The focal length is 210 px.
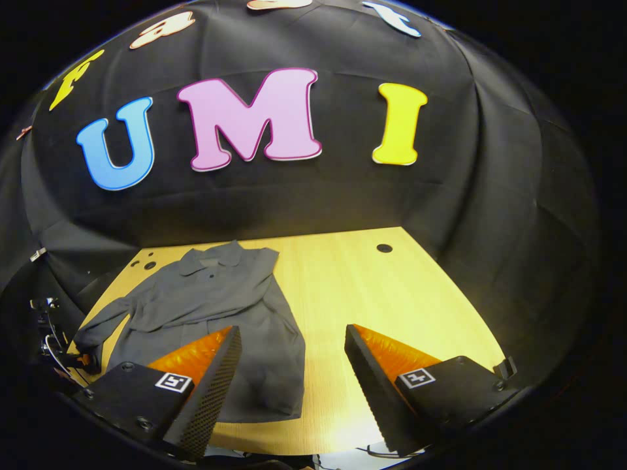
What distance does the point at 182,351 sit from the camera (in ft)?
0.287

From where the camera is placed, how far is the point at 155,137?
386mm

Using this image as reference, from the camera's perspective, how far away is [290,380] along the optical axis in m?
0.268

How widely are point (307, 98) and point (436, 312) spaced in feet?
2.140

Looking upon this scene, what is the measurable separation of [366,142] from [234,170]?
1.237 ft

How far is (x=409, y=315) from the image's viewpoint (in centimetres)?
39.8

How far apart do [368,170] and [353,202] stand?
129mm

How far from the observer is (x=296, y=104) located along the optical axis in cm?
42.8

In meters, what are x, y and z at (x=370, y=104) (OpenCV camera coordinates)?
(0.166, -0.397, 0.451)

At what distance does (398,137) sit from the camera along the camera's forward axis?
52.1cm

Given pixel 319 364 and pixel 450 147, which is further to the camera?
pixel 450 147

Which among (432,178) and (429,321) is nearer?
(429,321)

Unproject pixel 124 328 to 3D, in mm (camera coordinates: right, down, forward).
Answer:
(-425, 246, 284)

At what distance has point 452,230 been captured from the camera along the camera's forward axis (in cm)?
71.3

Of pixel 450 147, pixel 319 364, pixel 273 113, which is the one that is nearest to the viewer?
pixel 319 364

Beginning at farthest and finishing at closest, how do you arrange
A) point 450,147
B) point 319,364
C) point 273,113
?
point 450,147
point 273,113
point 319,364

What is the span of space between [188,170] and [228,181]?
12.5 centimetres

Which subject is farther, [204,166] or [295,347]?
[204,166]

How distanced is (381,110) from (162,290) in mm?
828

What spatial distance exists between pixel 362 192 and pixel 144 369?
67.1 cm

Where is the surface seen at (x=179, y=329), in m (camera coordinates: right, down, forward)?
(-0.289, 0.239, 0.347)

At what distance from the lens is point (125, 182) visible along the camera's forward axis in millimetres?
429

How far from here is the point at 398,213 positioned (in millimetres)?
727
